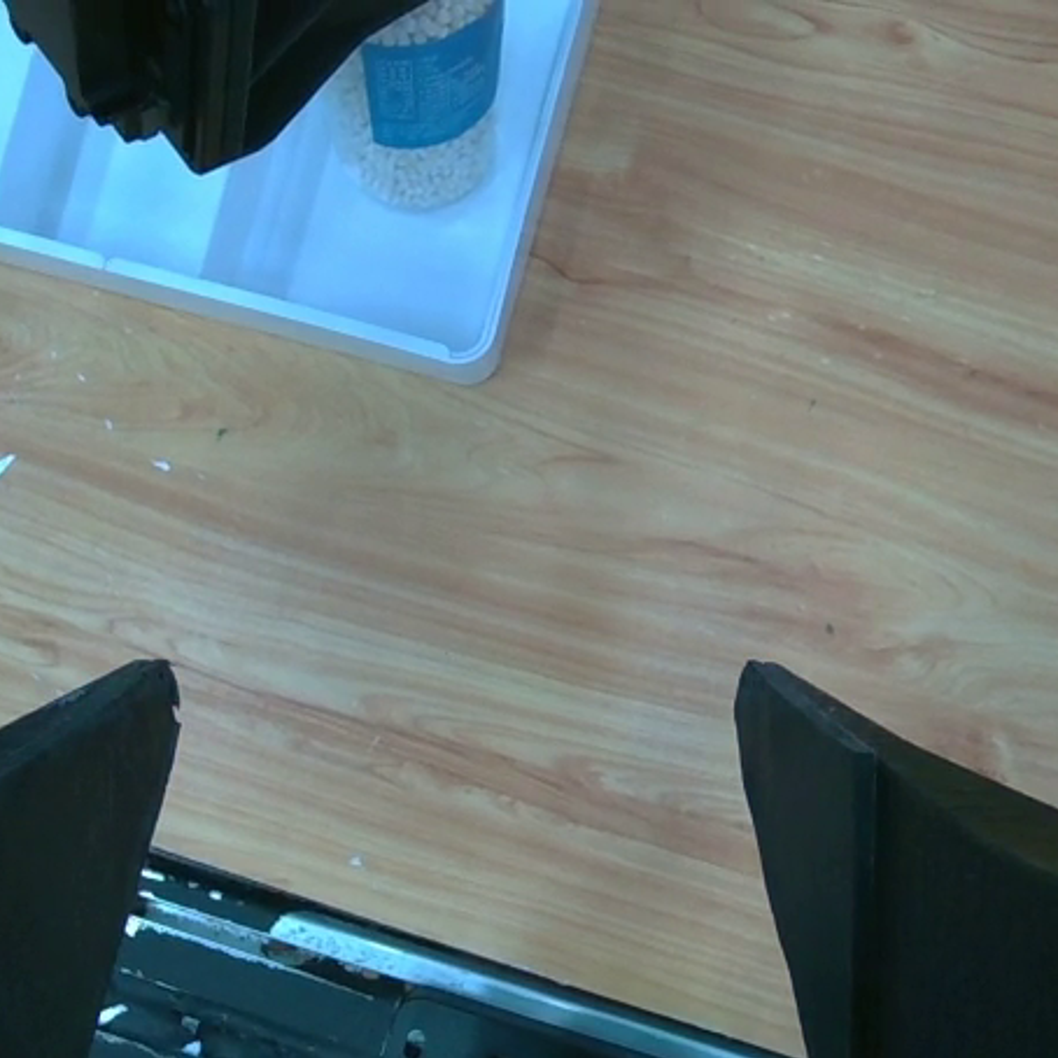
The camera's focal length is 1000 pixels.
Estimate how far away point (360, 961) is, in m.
0.368
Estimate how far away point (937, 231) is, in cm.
36.1
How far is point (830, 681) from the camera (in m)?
0.359
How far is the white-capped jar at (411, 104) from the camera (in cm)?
31.6
